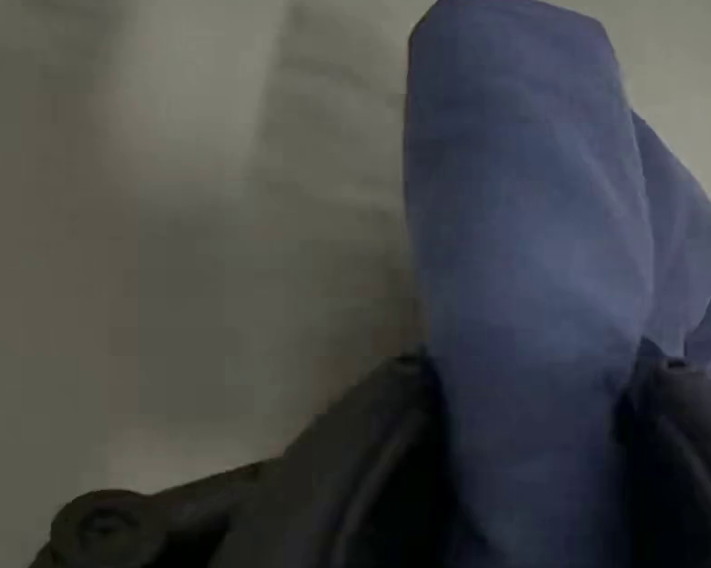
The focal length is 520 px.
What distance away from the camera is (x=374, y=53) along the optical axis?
0.145m

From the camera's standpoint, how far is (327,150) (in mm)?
133

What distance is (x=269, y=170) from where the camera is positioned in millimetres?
123

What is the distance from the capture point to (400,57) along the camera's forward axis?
150 millimetres

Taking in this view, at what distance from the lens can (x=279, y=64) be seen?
5.01 inches

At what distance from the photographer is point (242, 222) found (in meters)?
0.118

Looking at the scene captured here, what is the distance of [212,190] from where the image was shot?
0.377ft

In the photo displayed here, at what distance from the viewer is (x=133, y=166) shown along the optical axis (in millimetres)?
105
